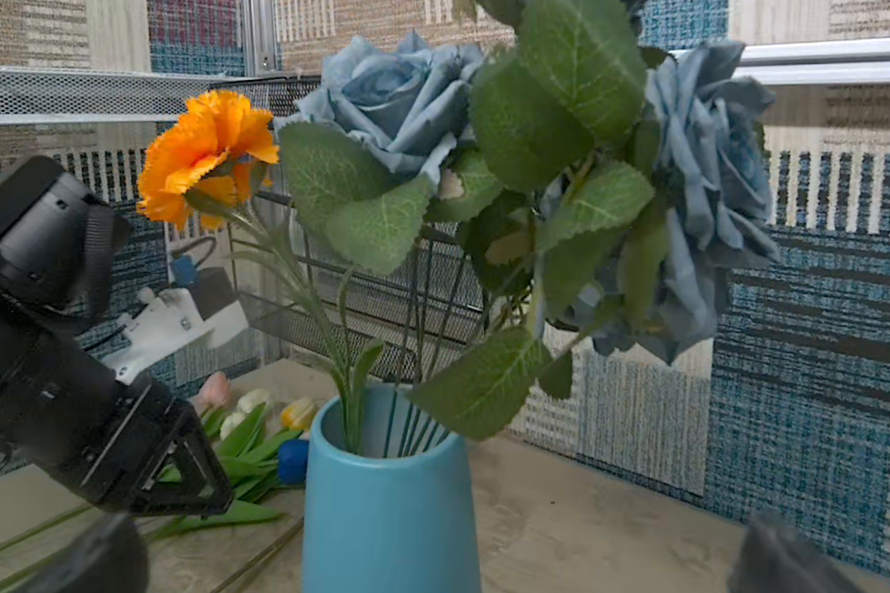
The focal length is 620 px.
Q1. Suppose something hits the blue vase @ (390, 547) on the side next to the orange flower @ (221, 134). Does the blue vase @ (390, 547) move right or left in the image?
A1. right

Q2. Which has fewer pixel columns between it and the image's right edge: the blue vase @ (390, 547) or the orange flower @ (221, 134)?
A2. the blue vase

